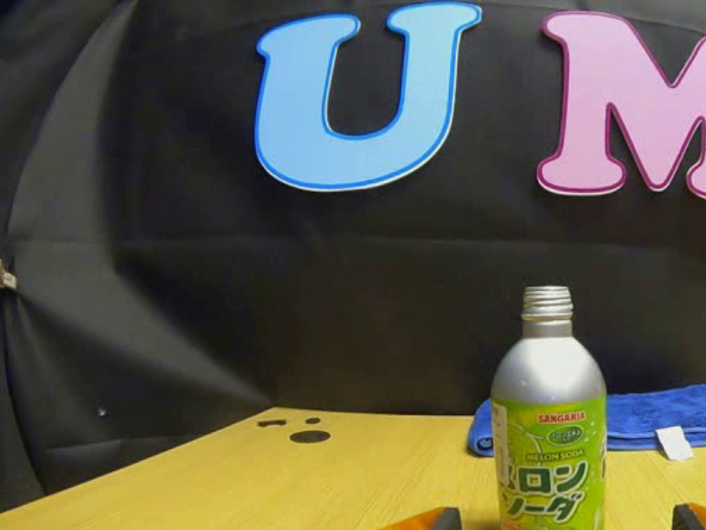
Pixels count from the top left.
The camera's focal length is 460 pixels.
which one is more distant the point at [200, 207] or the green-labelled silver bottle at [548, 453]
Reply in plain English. Out of the point at [200, 207] and the green-labelled silver bottle at [548, 453], the one further from the camera is the point at [200, 207].
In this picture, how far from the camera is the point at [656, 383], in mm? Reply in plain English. The camera sees the point at [656, 383] at a depth of 488 mm.
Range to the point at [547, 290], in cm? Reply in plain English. The estimated depth of the point at [547, 290] from the camera is 19.9 cm.
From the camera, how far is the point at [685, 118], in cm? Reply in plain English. The camera is separated from the point at [685, 118] by 43.9 cm.
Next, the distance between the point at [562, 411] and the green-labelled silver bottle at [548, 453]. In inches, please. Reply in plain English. The 3D distance between the point at [562, 411] and the green-labelled silver bottle at [548, 453] comes to 1.0 in.
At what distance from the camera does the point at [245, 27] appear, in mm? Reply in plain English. The range from the camera to the point at [245, 27] is 630 mm.
